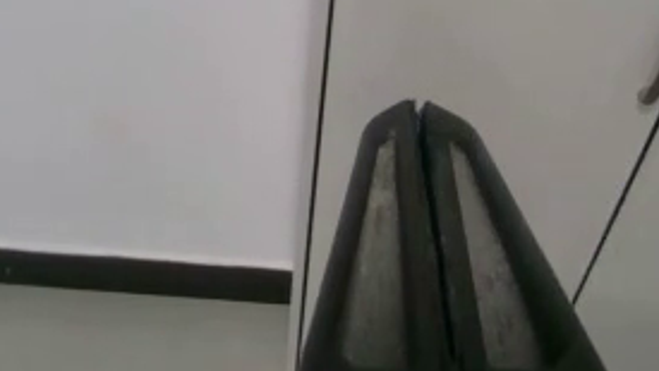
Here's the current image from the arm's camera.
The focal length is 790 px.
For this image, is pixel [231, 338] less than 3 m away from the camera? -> Yes.
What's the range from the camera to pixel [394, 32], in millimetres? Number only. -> 476
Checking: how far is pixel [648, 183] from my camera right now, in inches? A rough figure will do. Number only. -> 23
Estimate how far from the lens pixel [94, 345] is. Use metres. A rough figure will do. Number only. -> 1.02
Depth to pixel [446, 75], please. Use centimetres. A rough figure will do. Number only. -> 50
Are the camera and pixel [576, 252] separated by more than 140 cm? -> No.
